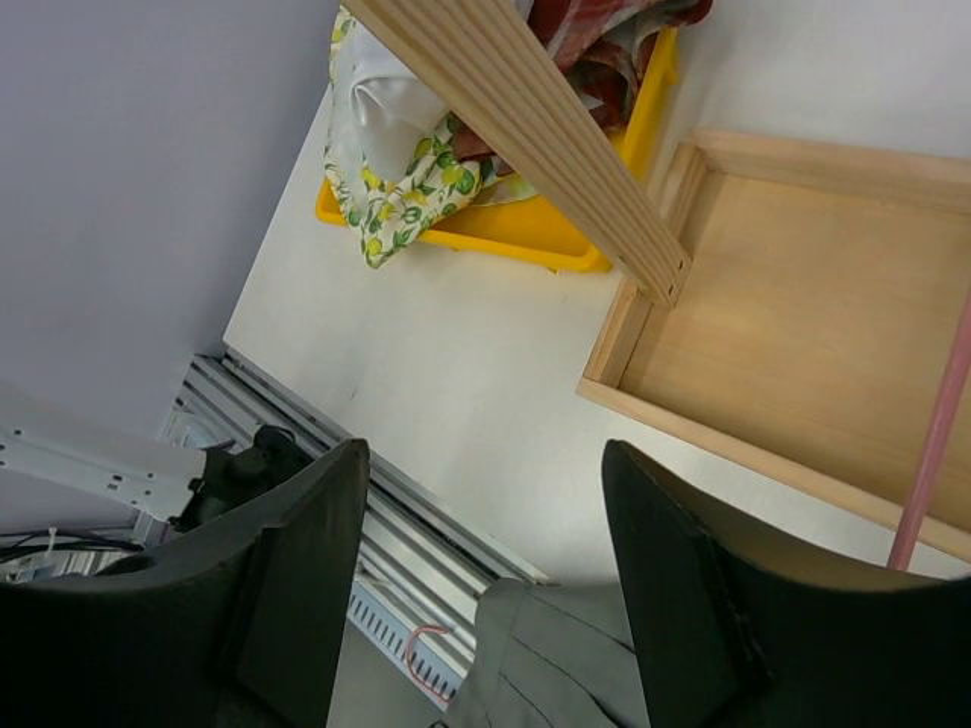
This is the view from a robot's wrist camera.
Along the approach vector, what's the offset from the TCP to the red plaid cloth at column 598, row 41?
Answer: About 42.3 cm
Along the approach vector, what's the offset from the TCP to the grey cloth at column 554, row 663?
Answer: About 4.5 cm
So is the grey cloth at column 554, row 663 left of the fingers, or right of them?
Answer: Right
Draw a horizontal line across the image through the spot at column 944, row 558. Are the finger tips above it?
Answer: Yes
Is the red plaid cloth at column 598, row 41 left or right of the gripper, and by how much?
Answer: 8.9 cm to the right
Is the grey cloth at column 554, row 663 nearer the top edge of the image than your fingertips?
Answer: No
